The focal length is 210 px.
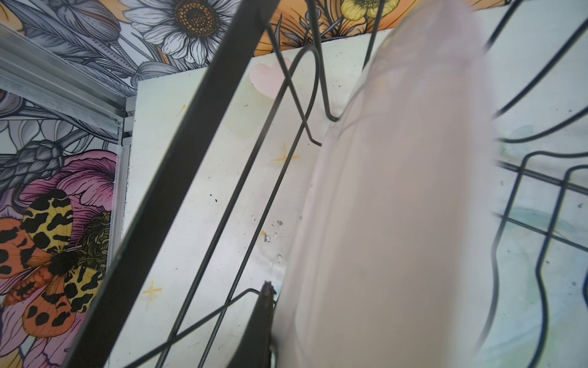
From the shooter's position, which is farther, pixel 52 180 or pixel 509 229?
pixel 52 180

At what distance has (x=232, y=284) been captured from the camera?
0.21 meters

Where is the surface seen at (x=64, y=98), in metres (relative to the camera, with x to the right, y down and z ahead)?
(-0.272, -0.090, 0.252)

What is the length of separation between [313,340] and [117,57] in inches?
12.85

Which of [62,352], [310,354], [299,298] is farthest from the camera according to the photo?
[62,352]

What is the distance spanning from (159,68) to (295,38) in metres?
0.18

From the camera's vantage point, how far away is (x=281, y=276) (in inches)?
7.84

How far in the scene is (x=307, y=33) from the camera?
0.23m

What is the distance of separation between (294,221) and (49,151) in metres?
0.30

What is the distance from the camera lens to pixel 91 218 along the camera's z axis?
28.1 centimetres

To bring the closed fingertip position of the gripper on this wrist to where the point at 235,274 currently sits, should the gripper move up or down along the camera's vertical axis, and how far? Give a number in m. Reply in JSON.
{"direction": "down", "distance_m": 0.041}

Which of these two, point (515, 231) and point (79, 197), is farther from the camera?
point (79, 197)

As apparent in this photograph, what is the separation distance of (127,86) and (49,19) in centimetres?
9.7

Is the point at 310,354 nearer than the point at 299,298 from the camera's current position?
Yes

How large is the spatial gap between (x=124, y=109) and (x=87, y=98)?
0.04m

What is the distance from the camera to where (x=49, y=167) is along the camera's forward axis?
24.4cm

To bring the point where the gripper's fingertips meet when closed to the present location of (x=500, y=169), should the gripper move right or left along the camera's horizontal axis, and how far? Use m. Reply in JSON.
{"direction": "right", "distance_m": 0.184}

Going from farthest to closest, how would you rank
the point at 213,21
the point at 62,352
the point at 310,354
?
the point at 62,352
the point at 213,21
the point at 310,354

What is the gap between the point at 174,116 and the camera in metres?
0.26

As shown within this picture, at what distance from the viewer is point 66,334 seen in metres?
0.24

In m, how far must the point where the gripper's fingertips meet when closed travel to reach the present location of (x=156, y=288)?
0.20

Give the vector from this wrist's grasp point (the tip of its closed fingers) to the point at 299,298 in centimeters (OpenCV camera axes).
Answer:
(0.6, -0.2, -0.4)

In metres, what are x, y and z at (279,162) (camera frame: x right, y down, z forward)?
(-0.007, -0.015, 0.220)

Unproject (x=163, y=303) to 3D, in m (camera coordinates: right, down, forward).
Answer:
(-0.131, 0.125, 0.219)

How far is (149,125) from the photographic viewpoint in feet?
0.87

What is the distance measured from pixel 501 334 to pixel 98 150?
1.579ft

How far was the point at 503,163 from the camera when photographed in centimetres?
17.7
